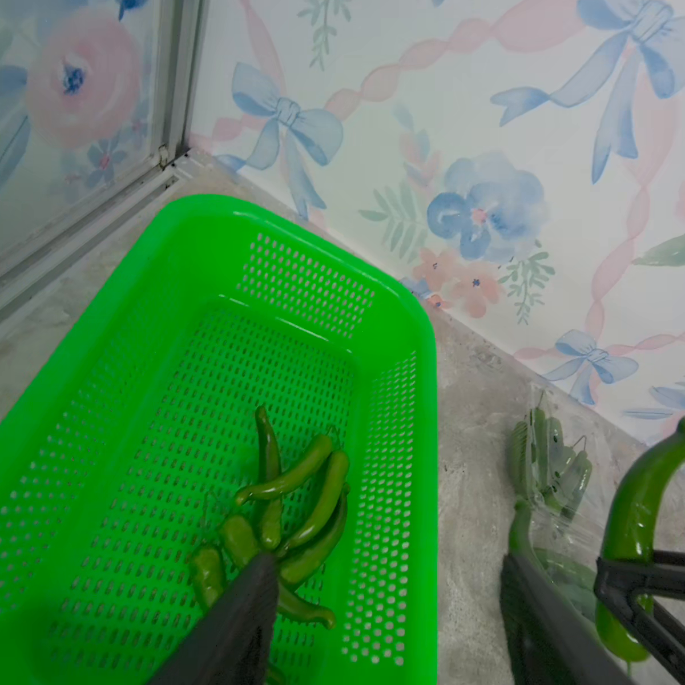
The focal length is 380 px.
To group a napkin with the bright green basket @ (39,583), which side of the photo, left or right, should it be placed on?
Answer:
Left.
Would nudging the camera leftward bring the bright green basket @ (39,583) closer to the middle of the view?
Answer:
Yes.
